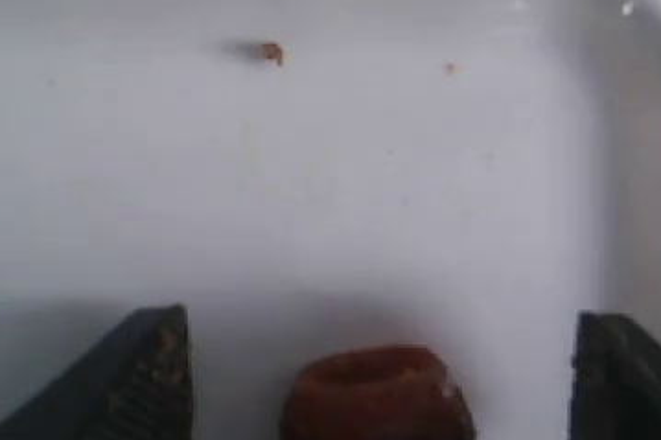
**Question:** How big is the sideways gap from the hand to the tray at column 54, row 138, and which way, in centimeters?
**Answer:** Looks like 4.7 centimeters to the left.

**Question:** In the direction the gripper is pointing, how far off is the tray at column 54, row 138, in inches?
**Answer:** The tray at column 54, row 138: 0.7 inches.

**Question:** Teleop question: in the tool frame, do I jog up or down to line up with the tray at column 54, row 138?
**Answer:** It's up in the gripper's frame.

